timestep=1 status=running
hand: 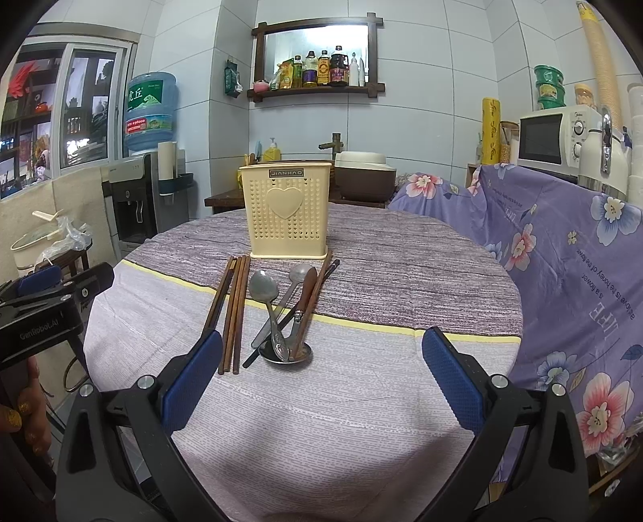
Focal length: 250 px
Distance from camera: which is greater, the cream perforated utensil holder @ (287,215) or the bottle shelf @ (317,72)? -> The bottle shelf.
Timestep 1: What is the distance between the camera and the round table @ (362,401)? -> About 6.6in.
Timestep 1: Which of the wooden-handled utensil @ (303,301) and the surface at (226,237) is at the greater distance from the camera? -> The surface at (226,237).
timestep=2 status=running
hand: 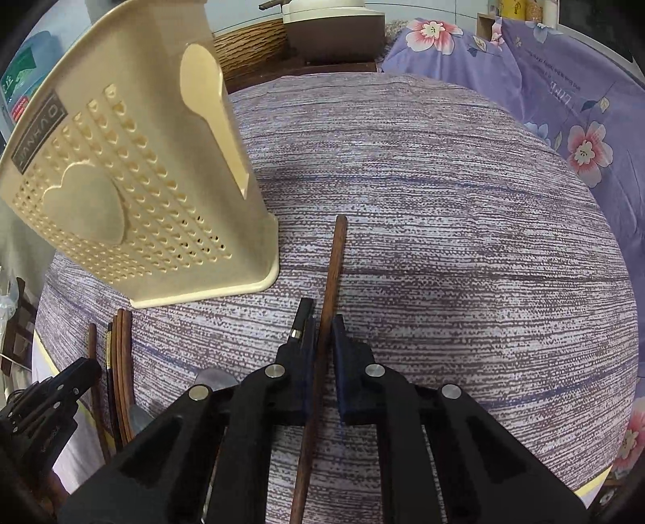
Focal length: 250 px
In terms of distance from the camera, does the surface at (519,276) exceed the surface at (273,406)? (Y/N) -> Y.
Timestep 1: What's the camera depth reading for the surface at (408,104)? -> About 42.6in.
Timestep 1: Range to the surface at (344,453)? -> About 4.9in.
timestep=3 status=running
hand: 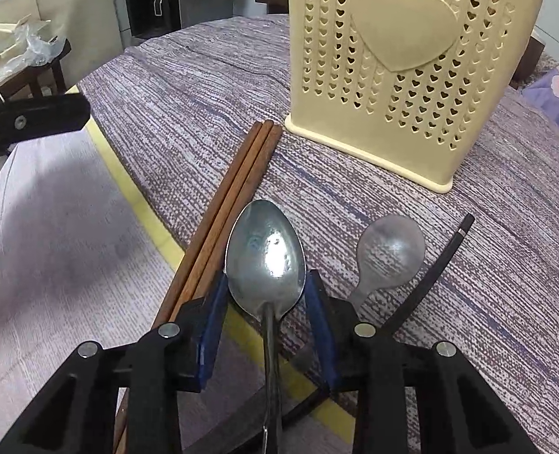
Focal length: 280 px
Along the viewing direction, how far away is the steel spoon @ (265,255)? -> About 4.7in.
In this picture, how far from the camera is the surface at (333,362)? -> About 2.7in.
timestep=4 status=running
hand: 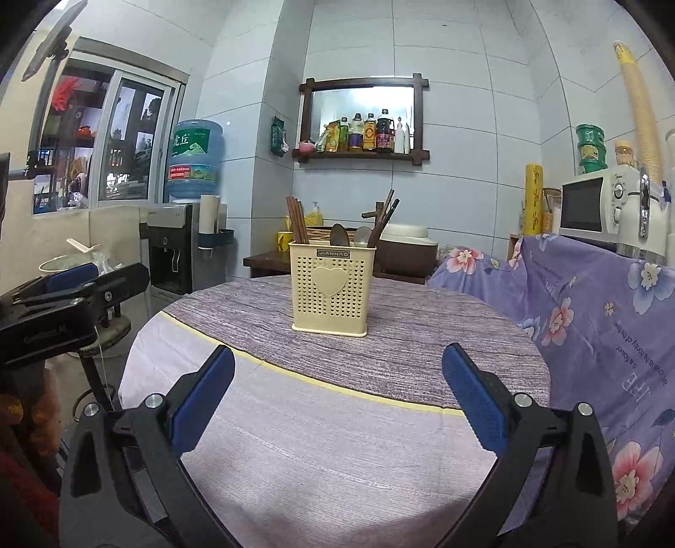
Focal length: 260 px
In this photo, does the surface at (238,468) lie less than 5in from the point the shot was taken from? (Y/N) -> N.
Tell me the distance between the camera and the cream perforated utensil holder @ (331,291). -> About 16.8in.
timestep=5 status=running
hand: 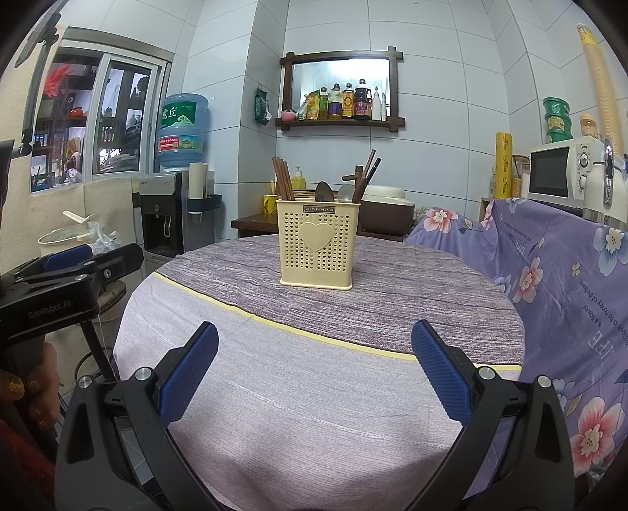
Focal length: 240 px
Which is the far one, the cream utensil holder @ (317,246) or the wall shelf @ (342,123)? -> The wall shelf.
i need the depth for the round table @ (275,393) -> About 7.9in.
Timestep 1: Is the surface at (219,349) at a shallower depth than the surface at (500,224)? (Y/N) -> Y.
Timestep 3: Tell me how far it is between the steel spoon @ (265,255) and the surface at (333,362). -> About 2.4in.
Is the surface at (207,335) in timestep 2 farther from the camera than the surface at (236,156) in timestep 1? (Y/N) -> N.
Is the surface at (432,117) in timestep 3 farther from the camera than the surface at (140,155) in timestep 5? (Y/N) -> N.
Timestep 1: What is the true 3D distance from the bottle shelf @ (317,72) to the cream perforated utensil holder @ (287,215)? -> About 44.4in.
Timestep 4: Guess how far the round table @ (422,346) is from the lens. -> About 16.0in.
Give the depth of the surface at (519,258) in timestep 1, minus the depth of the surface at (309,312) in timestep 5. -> 8.4in.
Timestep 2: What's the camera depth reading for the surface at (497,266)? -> About 5.1in.
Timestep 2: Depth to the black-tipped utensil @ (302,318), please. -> About 4.7in.
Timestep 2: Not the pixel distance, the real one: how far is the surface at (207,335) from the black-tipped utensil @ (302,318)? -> About 2.6in.
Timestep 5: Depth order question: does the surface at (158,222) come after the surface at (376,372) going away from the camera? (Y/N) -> Y.
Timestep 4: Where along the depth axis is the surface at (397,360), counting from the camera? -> About 14.3in.
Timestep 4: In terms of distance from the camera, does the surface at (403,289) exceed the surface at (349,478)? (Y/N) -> Y.
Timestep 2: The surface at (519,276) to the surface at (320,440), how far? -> About 6.0in.
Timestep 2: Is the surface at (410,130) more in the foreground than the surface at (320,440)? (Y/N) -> N.
